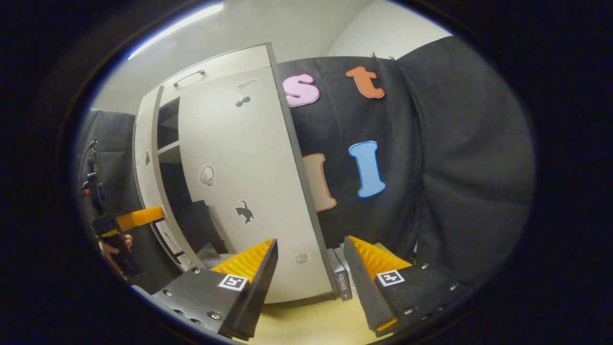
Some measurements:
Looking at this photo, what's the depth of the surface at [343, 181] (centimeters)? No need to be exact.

68

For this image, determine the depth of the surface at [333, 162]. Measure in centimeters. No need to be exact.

67

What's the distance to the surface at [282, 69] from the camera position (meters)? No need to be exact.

0.72

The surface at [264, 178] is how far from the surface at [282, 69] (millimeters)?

842

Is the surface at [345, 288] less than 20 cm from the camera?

no

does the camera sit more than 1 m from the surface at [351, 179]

no

